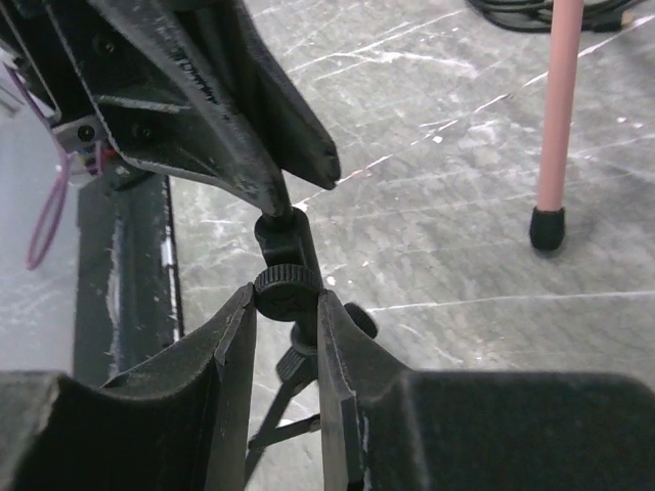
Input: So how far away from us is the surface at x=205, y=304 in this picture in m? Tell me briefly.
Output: Around 0.372 metres.
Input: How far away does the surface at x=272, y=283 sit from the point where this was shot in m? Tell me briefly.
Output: It's 0.138 metres away.
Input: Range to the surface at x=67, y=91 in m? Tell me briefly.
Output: I'd say 0.151 metres.
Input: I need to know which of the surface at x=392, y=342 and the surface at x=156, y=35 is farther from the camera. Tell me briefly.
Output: The surface at x=392, y=342, it's more distant.
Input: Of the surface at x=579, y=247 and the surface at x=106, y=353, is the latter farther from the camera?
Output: Yes.
